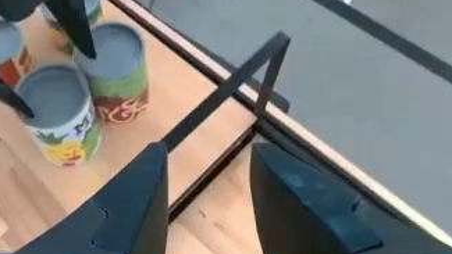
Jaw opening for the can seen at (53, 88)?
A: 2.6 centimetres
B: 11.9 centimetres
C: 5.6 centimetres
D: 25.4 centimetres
C: 5.6 centimetres
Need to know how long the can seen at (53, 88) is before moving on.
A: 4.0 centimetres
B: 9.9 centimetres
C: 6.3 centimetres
B: 9.9 centimetres
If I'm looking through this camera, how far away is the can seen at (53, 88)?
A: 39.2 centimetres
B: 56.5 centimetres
A: 39.2 centimetres
